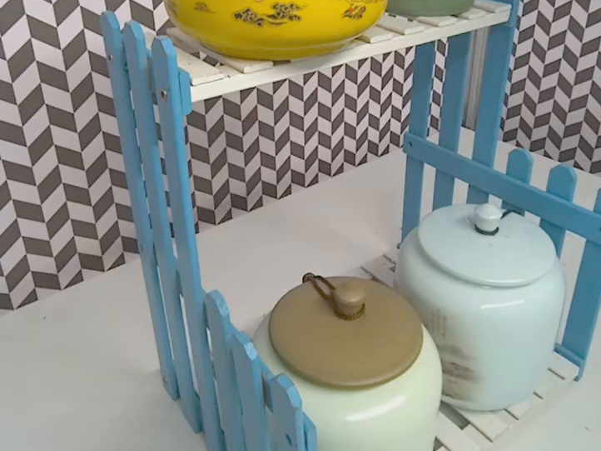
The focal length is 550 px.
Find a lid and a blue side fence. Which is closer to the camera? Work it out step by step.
Lid: pixel (343, 328), depth: about 35.8 cm
Blue side fence: pixel (265, 435), depth: about 30.4 cm
Depths: 30.4 < 35.8
Closer to the camera: blue side fence
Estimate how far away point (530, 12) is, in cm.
86.0
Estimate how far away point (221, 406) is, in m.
0.35
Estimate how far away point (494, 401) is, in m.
0.41
